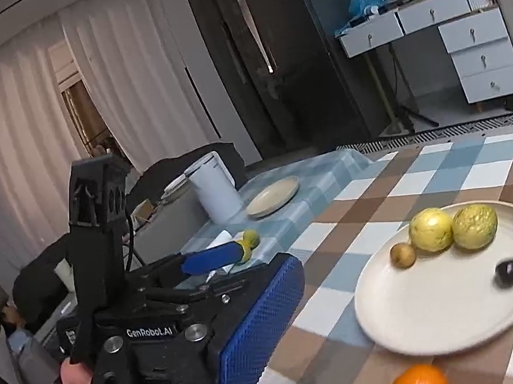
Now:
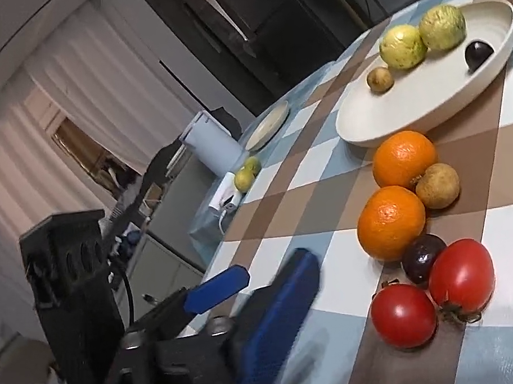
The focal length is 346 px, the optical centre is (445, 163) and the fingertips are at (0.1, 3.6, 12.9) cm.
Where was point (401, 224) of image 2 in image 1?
out of view
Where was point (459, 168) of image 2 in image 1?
out of view
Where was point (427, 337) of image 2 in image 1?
out of view
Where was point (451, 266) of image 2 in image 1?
out of view
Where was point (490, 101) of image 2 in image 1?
[504, 340]
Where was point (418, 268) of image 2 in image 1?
out of view
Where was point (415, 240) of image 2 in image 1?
out of view
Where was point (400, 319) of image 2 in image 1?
out of view
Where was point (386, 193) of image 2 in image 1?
out of view
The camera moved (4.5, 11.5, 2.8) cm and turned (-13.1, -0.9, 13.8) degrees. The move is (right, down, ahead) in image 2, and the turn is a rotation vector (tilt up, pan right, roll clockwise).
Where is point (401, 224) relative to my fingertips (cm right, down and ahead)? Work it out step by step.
In image 1: out of view, so can't triangulate
Estimated depth ≈ 17.5 cm
Right of the camera = (x − centre x) × depth / focal length = (401 − 445) × 17.5 / 346 = -2.2 cm
Down from the camera = (y − centre y) × depth / focal length = (224 − 163) × 17.5 / 346 = 3.1 cm
From the fingertips = (right, down, depth) − fingertips = (-2.2, 3.1, 17.5) − (0.1, 3.6, 12.9) = (-2.3, -0.5, 4.6) cm
Is that point where the fingertips would close? no
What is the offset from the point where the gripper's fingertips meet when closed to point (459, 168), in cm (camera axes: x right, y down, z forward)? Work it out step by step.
In image 1: out of view, so can't triangulate
Estimated depth ≈ 22.1 cm
Right of the camera = (x − centre x) × depth / focal length = (459 − 445) × 22.1 / 346 = 0.9 cm
Down from the camera = (y − centre y) × depth / focal length = (168 − 163) × 22.1 / 346 = 0.3 cm
From the fingertips = (right, down, depth) − fingertips = (0.9, 0.3, 22.1) − (0.1, 3.6, 12.9) = (0.8, -3.3, 9.2) cm
Is that point where the fingertips would close? no
